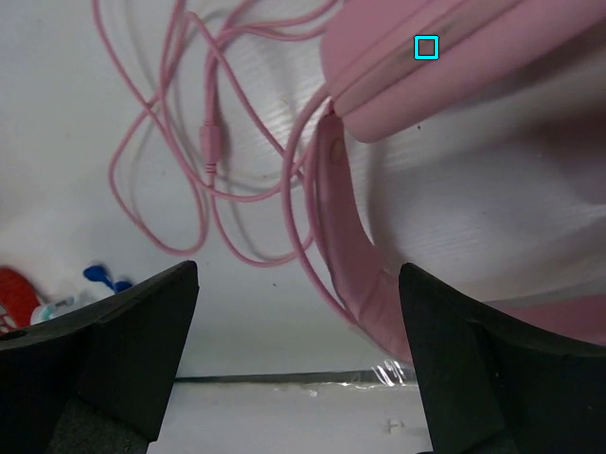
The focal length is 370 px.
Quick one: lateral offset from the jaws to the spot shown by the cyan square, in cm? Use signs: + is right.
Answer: 3.6
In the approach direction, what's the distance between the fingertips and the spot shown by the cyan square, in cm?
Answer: 1.7
